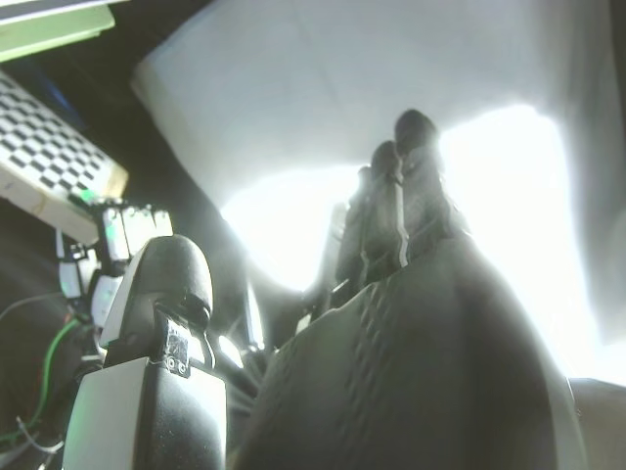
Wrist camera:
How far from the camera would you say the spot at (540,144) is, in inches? 10.4
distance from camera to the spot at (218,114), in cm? 41.1
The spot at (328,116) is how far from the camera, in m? 0.339
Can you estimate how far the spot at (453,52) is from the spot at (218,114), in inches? 11.4
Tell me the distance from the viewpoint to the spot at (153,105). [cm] 46.3
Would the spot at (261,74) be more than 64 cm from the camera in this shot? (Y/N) N
